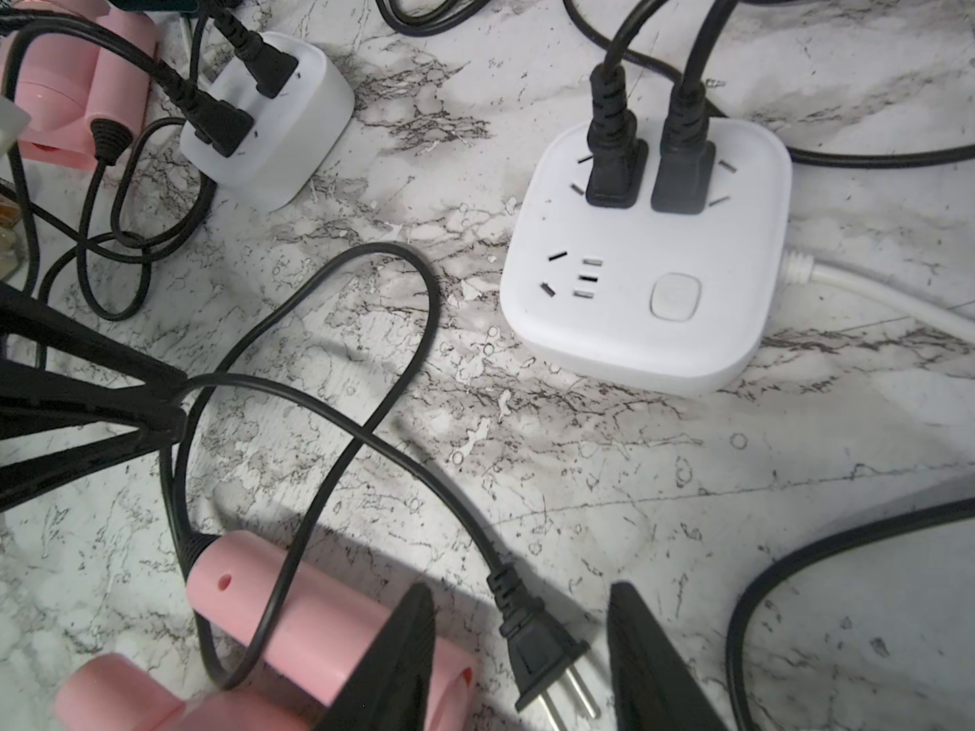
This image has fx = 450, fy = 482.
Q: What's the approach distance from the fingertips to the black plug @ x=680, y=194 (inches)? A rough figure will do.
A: 4
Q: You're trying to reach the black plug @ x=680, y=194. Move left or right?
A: right
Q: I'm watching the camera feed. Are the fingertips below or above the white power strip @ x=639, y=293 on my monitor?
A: below
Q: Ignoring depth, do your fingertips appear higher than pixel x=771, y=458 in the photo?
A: no
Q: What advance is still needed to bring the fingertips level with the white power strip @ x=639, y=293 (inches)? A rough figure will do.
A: 4
